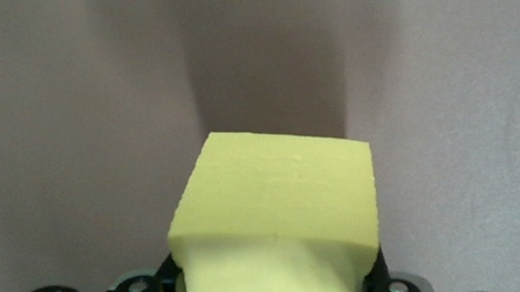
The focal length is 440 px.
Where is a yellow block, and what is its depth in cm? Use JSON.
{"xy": [274, 233], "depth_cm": 12.4}
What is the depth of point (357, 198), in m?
0.140
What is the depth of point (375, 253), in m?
0.125
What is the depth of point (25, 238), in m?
0.265
